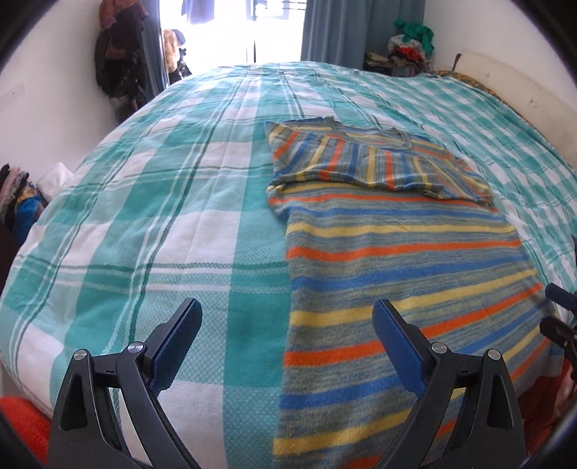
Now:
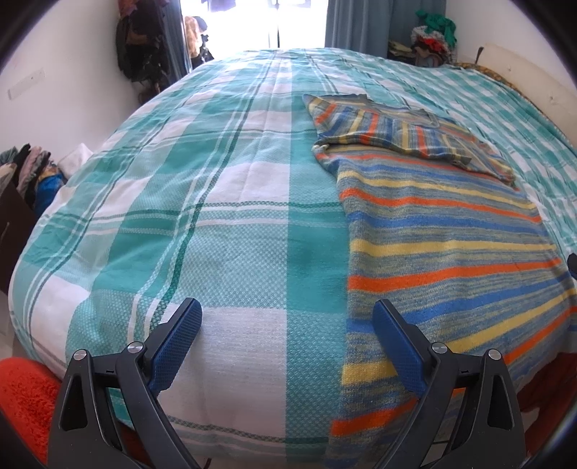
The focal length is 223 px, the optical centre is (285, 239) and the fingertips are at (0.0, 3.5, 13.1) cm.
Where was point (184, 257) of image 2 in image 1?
[136, 323]
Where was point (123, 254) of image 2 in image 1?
[87, 310]
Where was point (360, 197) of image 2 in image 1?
[307, 257]
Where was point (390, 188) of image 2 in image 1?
[345, 237]
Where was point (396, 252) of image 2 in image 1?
[342, 320]
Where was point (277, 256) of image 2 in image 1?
[217, 328]
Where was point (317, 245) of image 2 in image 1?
[258, 314]
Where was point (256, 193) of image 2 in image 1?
[202, 252]
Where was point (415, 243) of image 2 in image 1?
[365, 307]
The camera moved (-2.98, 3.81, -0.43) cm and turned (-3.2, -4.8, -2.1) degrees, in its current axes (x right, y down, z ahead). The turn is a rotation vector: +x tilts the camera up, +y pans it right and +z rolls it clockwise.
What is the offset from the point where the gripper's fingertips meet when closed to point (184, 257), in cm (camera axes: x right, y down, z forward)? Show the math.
Same point in image 1: (136, 323)
Lens distortion: too large to triangulate
Depth by eye ≈ 14.6 cm
Right of the camera ≈ -7.2 cm
Down from the camera ≈ 1.3 cm
Offset = (right, down, depth) - fingertips = (-7.2, 1.3, 14.6) - (0.0, 3.5, 13.1) = (-7.2, -2.2, 1.5) cm
Between the fingers? no
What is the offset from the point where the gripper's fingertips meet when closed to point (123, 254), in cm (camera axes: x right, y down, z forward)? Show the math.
Same point in image 1: (87, 310)
Lens distortion: too large to triangulate
Depth by eye ≈ 15.9 cm
Right of the camera ≈ -14.4 cm
Down from the camera ≈ 1.4 cm
Offset = (right, down, depth) - fingertips = (-14.4, 1.4, 15.9) - (0.0, 3.5, 13.1) = (-14.4, -2.1, 2.8) cm
Between the fingers? no
